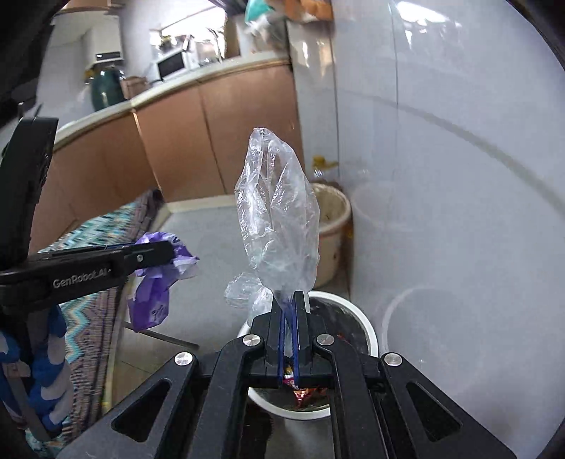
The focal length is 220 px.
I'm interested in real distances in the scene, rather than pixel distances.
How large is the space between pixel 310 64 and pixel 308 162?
404 millimetres

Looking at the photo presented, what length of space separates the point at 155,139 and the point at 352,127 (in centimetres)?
106.6

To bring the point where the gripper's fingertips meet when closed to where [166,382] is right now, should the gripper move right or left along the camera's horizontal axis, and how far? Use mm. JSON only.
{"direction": "left", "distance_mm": 40}

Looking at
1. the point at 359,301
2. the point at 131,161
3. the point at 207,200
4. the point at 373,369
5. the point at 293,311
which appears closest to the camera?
the point at 373,369

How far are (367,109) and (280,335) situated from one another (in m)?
0.382

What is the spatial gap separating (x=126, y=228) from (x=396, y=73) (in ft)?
1.495

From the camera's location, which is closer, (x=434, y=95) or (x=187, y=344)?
(x=434, y=95)

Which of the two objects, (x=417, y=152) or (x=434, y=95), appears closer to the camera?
(x=434, y=95)

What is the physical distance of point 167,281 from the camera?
15.3 cm

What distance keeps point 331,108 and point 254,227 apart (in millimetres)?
774

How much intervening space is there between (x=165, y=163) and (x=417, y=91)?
127.1 centimetres

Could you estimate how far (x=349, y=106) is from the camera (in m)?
0.471

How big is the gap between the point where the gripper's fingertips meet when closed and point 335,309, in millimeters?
307

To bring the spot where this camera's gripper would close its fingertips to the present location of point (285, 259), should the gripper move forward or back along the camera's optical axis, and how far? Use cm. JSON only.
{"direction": "back", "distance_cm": 2.3}

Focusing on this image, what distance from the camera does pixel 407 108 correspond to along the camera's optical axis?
16.9 cm

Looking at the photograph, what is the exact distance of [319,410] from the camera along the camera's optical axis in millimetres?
249

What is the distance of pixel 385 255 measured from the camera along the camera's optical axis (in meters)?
0.313

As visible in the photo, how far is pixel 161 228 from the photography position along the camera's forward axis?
3.918 ft

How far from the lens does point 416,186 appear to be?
187 mm

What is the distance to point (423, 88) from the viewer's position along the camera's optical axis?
0.409 feet

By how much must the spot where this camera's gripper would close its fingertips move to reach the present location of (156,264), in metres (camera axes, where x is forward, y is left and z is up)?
(0.011, 0.099, 0.019)

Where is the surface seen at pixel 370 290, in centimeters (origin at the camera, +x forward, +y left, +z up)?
(42.0, -17.0, -10.2)

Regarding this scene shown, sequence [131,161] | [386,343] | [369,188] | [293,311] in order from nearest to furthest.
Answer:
[293,311] → [386,343] → [369,188] → [131,161]

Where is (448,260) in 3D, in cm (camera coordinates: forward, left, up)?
(13.5, -12.4, -1.6)

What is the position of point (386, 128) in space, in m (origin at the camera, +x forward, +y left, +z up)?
(0.244, -0.133, 0.151)

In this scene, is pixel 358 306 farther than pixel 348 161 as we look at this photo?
No

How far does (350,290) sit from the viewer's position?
0.703 m
